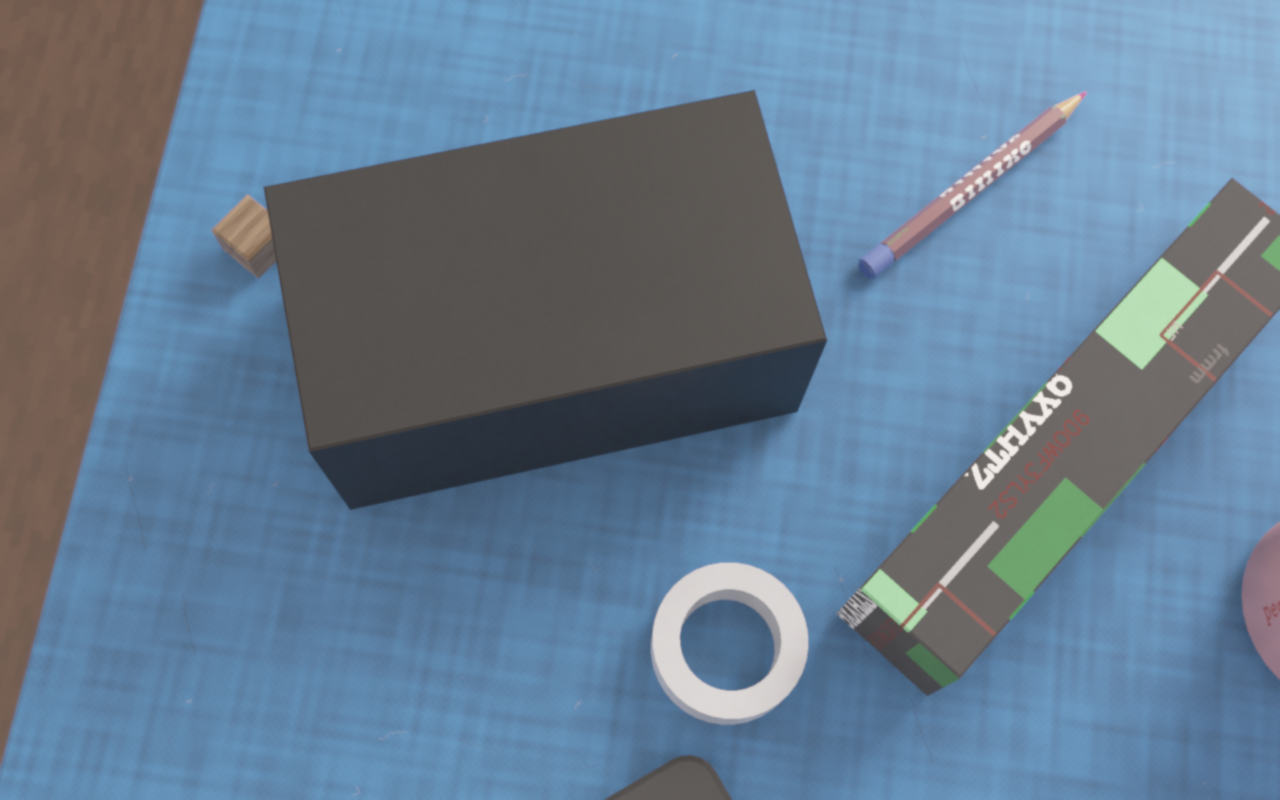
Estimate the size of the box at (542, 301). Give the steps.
Real size ≈ 15.4 cm
Opposite edges: (291, 351), (801, 250)
Size in the image = √((801 − 291)² + (351 − 250)²) = 520 px
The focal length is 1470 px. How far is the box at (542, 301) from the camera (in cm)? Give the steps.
Distance = focal length × real size / size in the image = 1470 × 15.4 / 520 = 43.5 cm
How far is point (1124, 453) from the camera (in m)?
0.452
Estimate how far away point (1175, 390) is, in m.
0.459
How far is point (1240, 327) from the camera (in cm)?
46.6
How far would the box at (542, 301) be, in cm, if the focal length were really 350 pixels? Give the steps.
Distance = focal length × real size / size in the image = 350 × 15.4 / 520 = 10.4 cm
